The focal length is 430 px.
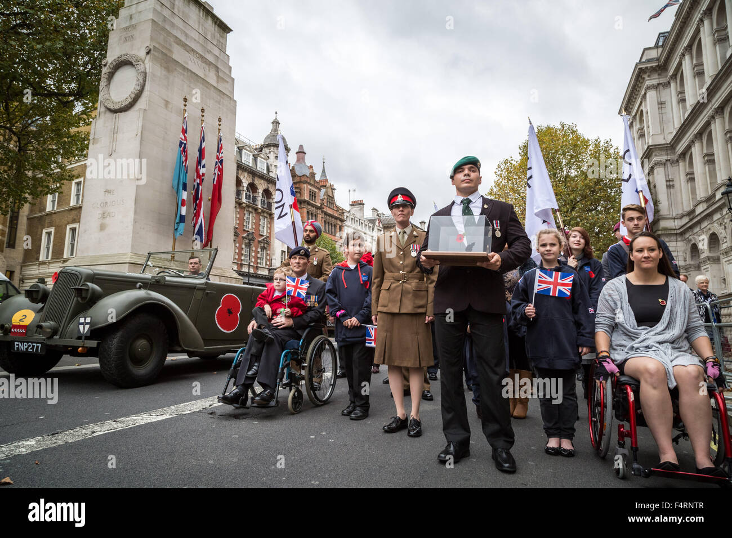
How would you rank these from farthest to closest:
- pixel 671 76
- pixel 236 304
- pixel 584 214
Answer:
1. pixel 671 76
2. pixel 584 214
3. pixel 236 304

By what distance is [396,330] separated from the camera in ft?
12.9

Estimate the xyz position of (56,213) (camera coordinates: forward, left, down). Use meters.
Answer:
(34.34, 25.00, -4.52)

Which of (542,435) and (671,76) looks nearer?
(542,435)

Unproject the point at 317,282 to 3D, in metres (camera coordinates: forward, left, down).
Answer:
(5.03, 0.57, 0.16)

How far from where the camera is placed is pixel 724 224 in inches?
949

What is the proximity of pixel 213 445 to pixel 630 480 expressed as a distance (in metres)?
2.86

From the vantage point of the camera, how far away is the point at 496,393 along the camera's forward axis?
116 inches

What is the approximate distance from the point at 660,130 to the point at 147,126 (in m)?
38.4

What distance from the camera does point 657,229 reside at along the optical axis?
34.0m

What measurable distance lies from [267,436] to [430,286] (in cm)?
194

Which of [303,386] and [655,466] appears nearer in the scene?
[655,466]

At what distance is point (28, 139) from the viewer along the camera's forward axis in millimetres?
17609

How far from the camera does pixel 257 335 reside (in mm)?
4250

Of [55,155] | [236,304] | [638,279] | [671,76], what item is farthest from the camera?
[671,76]

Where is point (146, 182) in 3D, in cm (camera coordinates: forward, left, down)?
(1198, 617, -245)

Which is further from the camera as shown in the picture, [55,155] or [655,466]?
[55,155]

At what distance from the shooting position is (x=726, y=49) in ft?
80.3

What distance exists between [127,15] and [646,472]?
54.1 feet

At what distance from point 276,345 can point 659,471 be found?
3.22 meters

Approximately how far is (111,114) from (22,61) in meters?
5.83

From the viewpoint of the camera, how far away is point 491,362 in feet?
9.82
